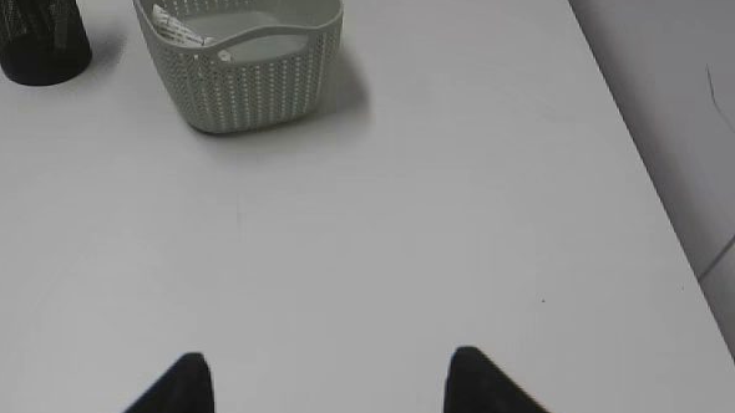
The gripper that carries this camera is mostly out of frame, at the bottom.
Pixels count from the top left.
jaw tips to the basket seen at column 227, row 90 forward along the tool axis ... 37 cm
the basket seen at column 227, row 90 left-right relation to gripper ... left
